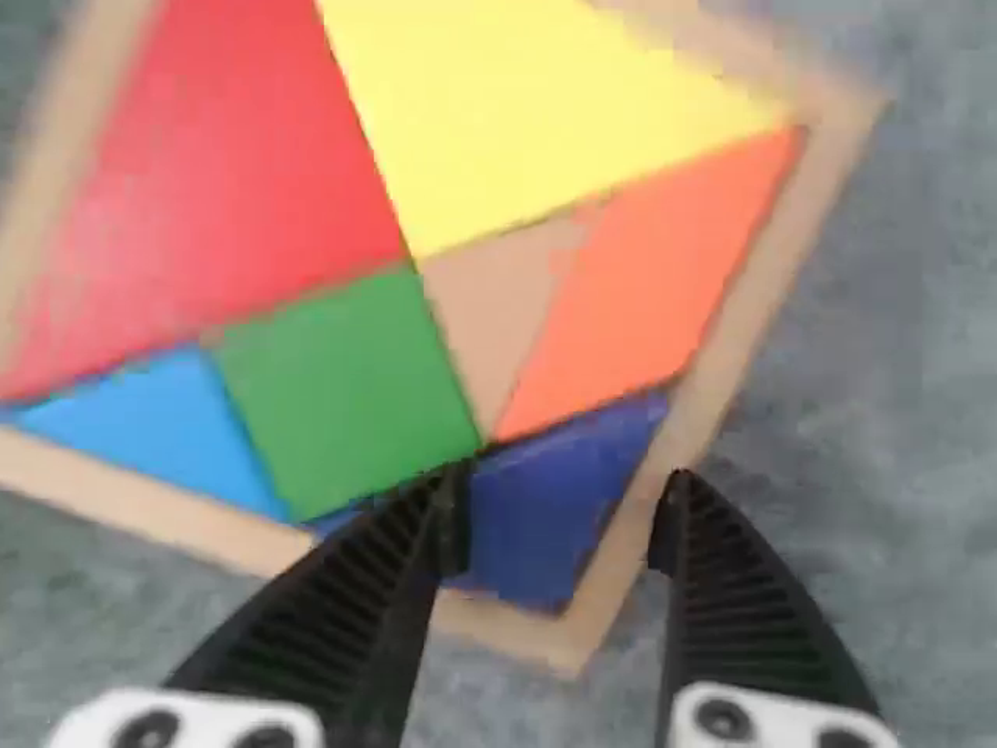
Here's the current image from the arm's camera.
Query: With pixel columns counted from the left edge, is the green square's column minus the centre column positive or negative?
Result: negative
Query: Should a gripper that must stay clear of the green square avoid moving left from the yellow triangle, as seen by the camera?
Result: yes
Query: After turning the picture upside down, would the yellow triangle end up nearer the bottom edge than the green square?
Result: yes
Query: Would the yellow triangle have a bigger row number than the green square in an image array where row 0 is the top?
Result: no
